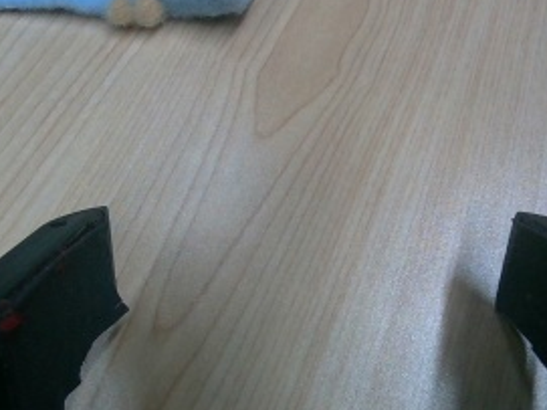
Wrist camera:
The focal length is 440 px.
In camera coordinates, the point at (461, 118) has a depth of 13 centimeters.
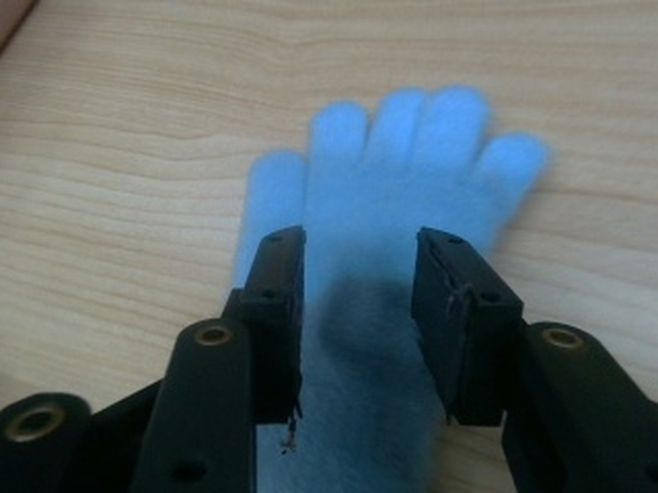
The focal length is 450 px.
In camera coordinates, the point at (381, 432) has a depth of 9 centimeters.
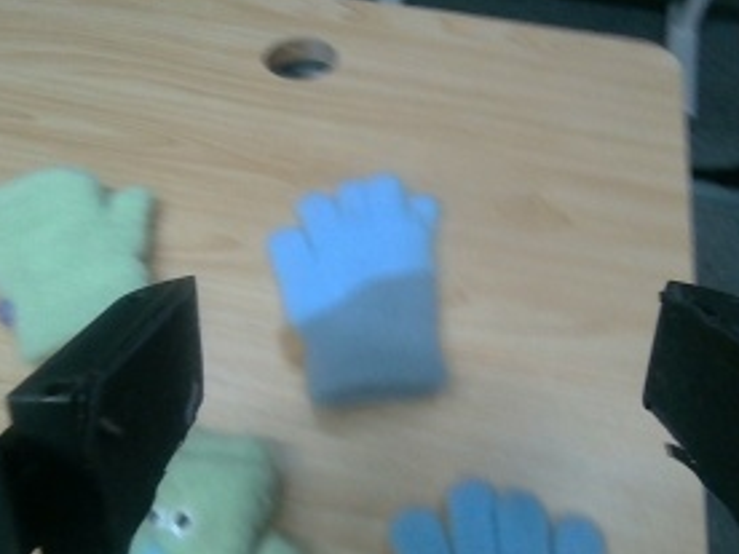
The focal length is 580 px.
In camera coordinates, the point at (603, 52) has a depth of 40 centimeters.
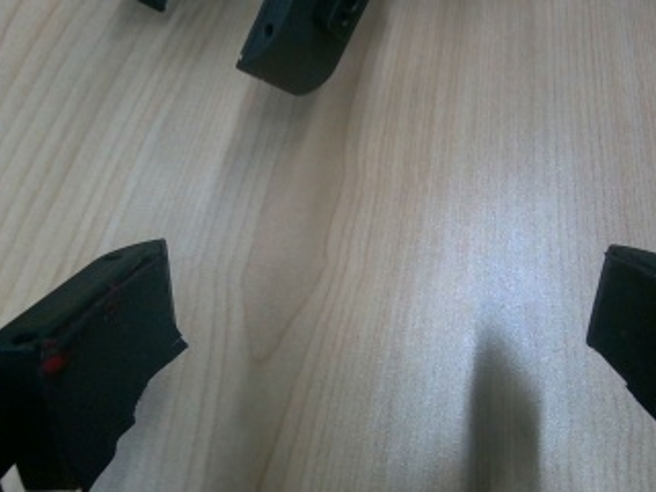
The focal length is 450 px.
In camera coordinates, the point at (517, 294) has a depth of 13 centimeters.
